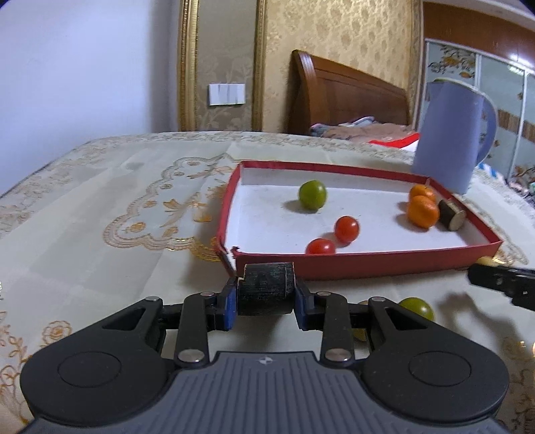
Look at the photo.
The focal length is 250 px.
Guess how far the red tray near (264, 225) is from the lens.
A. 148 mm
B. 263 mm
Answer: B.
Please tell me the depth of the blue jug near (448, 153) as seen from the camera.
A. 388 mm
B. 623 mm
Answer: A.
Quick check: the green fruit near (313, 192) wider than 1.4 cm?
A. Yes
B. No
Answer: A.
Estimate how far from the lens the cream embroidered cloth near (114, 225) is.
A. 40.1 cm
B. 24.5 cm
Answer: B.
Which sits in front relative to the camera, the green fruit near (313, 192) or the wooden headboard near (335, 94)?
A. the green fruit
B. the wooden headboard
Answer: A.
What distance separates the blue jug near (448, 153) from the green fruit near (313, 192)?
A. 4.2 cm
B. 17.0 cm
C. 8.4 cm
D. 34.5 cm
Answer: D.
